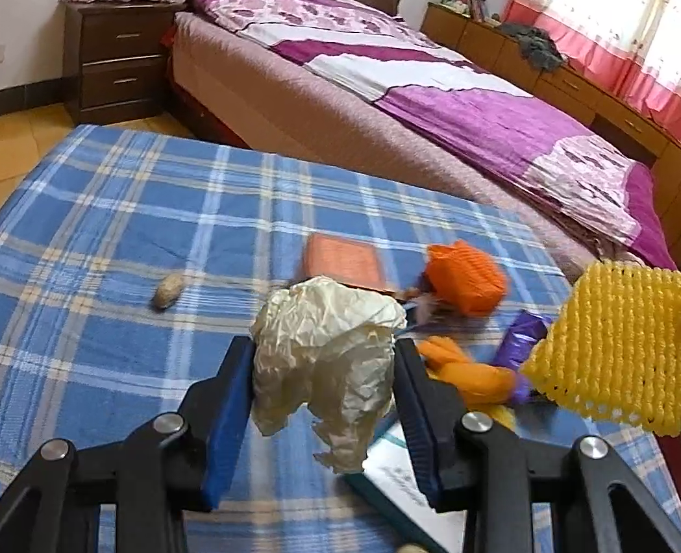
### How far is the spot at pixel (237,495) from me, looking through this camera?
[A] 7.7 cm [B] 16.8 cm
[B] 16.8 cm

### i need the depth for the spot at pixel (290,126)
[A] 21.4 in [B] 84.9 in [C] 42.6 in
[C] 42.6 in

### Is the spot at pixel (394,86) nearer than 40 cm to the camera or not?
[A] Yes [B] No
[B] No

